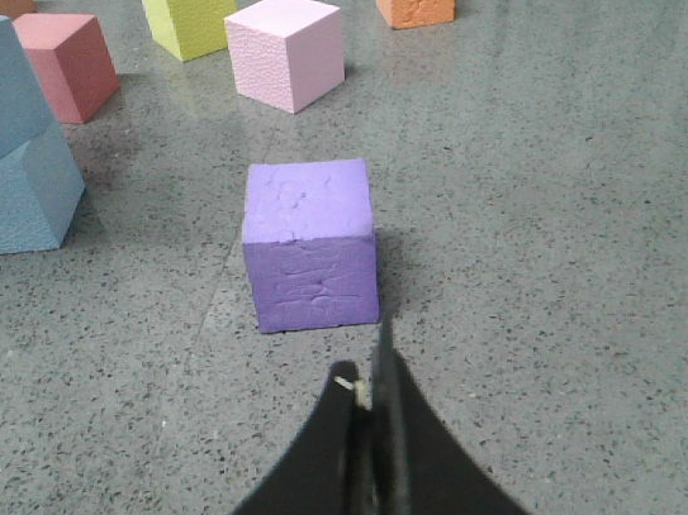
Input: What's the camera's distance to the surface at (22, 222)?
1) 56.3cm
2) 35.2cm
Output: 2
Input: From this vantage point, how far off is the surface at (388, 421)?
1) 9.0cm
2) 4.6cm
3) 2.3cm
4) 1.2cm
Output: 1
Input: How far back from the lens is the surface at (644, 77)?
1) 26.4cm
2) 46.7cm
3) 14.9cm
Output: 2
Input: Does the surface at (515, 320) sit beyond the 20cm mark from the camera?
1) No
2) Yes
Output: 2
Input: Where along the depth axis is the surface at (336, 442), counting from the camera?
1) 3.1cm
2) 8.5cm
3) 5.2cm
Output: 2
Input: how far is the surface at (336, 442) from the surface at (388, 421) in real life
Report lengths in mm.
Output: 9mm
